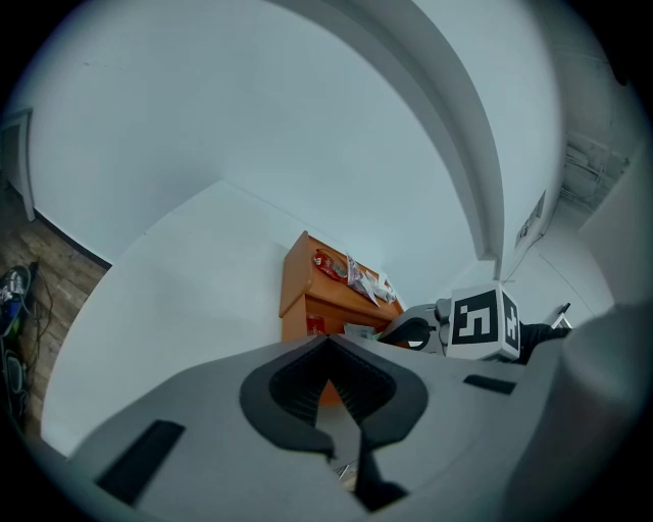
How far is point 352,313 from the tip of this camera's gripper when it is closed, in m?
0.15

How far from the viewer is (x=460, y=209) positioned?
69.2 centimetres

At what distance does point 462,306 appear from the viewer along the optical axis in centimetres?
13.3

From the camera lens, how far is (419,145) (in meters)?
0.45

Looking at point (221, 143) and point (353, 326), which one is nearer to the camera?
point (353, 326)

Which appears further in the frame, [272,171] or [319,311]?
[272,171]

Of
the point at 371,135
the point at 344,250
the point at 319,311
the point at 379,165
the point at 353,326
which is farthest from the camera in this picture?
the point at 344,250

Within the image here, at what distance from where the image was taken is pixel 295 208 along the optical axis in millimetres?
518

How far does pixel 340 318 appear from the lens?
262 millimetres

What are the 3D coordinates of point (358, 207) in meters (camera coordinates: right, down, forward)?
(0.123, -0.207, 0.572)

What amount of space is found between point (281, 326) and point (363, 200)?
0.52 metres

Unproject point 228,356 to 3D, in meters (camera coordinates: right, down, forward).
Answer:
(-0.106, 0.103, 0.133)

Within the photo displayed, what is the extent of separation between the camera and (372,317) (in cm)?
26.6

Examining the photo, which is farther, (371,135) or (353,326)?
(371,135)

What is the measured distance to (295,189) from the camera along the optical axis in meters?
0.48

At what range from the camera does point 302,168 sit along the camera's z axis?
44.1cm

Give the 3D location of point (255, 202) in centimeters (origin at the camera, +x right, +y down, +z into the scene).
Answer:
(-21.6, -17.8, 42.8)

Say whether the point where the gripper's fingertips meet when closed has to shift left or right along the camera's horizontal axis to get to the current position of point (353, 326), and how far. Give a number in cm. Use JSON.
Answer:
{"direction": "right", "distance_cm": 4.2}

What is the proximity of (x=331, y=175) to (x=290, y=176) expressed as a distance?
134 millimetres

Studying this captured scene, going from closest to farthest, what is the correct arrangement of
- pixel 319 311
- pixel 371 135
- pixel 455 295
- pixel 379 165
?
1. pixel 455 295
2. pixel 319 311
3. pixel 371 135
4. pixel 379 165

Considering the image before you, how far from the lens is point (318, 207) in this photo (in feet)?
1.76

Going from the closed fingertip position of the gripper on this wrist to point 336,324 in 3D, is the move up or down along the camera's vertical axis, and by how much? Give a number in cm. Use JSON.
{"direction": "down", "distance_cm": 5.9}

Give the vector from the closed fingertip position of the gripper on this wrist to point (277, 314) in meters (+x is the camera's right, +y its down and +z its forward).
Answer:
(-0.082, 0.026, 0.105)

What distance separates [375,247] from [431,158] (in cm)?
46.3

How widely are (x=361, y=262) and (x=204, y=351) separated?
0.64m

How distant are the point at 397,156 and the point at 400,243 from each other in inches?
16.25

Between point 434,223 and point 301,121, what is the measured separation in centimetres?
76.5
